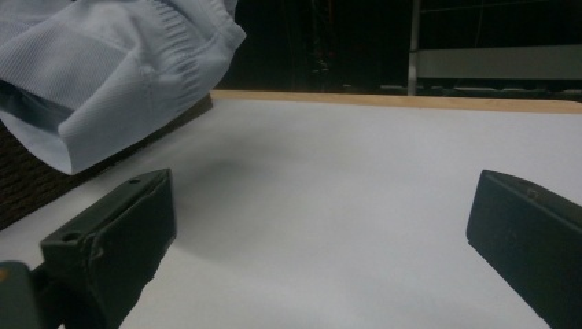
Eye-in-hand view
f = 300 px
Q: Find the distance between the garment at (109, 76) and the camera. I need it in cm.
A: Roughly 19.9 cm.
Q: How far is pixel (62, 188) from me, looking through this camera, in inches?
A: About 14.3 in from the camera.
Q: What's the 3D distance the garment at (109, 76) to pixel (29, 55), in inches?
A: Somewhere around 2.0 in.
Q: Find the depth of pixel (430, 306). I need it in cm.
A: Around 18.2 cm.
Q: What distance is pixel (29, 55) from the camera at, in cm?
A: 19.4 cm, roughly.
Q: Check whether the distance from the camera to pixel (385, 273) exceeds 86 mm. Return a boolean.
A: true
